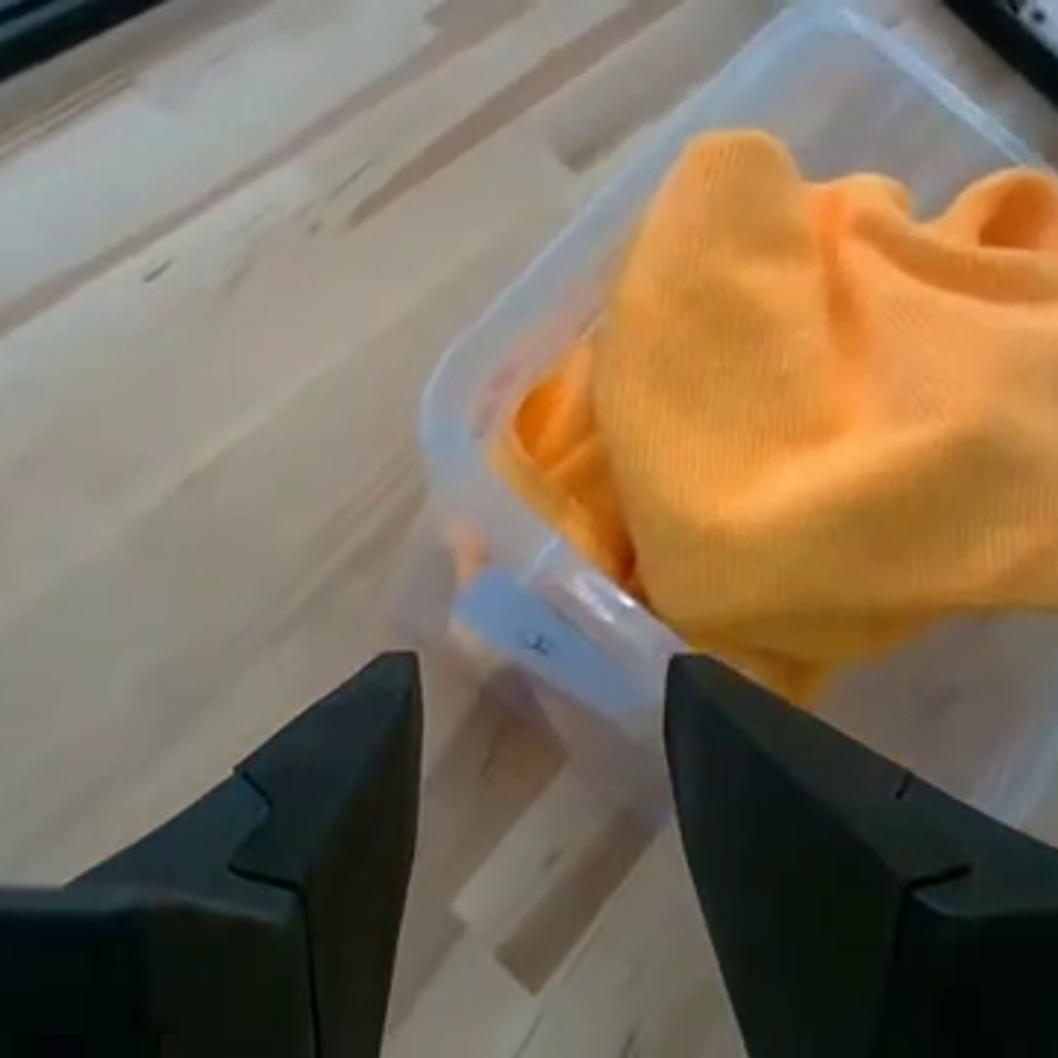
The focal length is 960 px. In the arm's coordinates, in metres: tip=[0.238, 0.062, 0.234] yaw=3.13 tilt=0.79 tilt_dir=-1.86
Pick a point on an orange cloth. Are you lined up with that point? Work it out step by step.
Orange cloth: at (830, 442)
Going straight down, the gripper lands at: (309, 862)
Offset right in the image ~ 0.113 m
Offset up in the image ~ 0.096 m
Image right, in the arm's axes = (cos(yaw), sin(yaw)) = (cos(3.13), sin(3.13)) = (-1.000, 0.012)
Image up, in the arm's axes = (-sin(yaw), cos(yaw)) = (-0.012, -1.000)
Move = offset right * image right + offset up * image up = 0.113 * (-1.000, 0.012) + 0.096 * (-0.012, -1.000) = (-0.114, -0.095) m
Goal = tip + move = (0.238, 0.062) + (-0.114, -0.095) = (0.124, -0.033) m
Length of the move = sqrt((-0.114)**2 + (-0.095)**2) = 0.148 m
Lined up (within 0.02 m)? 0.148 >= 0.02, so no
